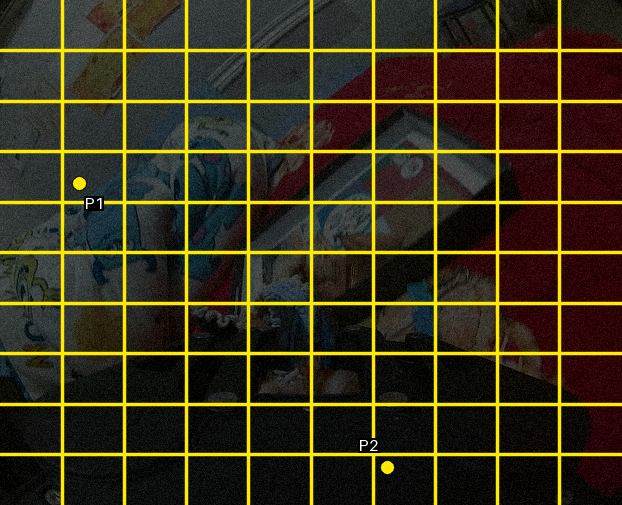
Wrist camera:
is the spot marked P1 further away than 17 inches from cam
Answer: yes
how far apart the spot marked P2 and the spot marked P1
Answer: 62.1 inches
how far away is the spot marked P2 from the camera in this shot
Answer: 1.4 inches
